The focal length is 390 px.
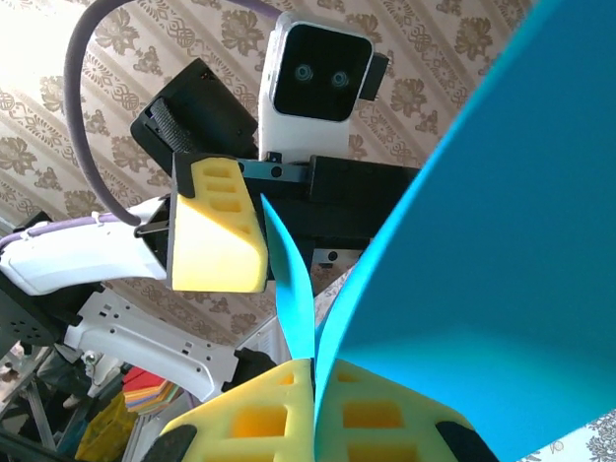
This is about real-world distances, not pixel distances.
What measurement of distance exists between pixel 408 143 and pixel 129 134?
50.5 centimetres

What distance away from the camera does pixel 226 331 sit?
870 millimetres

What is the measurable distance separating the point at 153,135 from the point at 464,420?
248 mm

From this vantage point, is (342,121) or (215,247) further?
(342,121)

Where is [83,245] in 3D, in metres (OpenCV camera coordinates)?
(-0.203, 0.013, 0.346)

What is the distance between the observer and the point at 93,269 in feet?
1.171

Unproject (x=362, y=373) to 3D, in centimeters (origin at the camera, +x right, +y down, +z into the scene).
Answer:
(1.1, 3.0, 8.0)

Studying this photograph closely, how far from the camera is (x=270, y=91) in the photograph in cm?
18.3

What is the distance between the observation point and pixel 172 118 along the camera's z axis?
23.8 centimetres

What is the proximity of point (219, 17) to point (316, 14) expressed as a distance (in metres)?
0.156

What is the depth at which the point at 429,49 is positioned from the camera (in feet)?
2.165

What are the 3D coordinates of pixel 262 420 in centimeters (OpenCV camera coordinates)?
(-0.9, 3.5, 7.2)

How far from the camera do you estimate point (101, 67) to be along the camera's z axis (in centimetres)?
62.4

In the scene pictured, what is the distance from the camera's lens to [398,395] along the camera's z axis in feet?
0.234

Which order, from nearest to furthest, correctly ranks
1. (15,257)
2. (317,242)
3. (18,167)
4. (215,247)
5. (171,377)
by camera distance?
(215,247) < (317,242) < (15,257) < (171,377) < (18,167)

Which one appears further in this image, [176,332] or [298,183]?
[176,332]

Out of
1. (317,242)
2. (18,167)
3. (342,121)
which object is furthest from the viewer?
(18,167)

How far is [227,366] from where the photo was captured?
48.0 centimetres

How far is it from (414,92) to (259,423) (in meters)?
0.707

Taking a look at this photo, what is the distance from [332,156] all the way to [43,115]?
25.83 inches

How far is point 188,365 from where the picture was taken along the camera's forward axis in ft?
1.508

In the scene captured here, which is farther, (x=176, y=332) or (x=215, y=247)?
(x=176, y=332)

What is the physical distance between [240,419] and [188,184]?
0.092 meters
